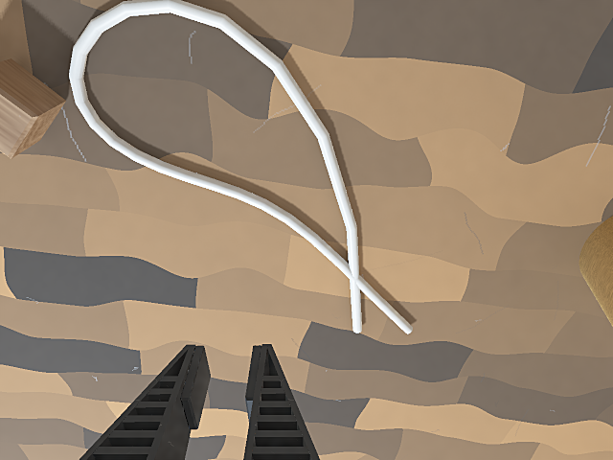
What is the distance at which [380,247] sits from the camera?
0.22 metres

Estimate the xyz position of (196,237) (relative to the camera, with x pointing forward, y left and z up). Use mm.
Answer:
(221, 56, -4)

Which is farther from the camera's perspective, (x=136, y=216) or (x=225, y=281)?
(x=225, y=281)

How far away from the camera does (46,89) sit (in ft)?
0.59

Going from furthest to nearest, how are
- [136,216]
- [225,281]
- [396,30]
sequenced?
[225,281] → [136,216] → [396,30]

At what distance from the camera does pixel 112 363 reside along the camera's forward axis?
27.2cm

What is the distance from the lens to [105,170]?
203 mm

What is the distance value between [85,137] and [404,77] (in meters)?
0.14

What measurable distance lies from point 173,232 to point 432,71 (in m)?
0.14

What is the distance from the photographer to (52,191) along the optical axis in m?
0.21

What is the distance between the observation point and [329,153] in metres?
0.19

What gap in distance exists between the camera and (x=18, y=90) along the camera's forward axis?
16.7 cm

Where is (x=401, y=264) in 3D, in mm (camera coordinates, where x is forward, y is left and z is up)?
(228, -50, -18)

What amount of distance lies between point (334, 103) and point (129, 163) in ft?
0.32

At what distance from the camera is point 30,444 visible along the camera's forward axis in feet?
1.04

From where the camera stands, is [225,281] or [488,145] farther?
[225,281]

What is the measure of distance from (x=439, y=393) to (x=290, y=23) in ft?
0.78
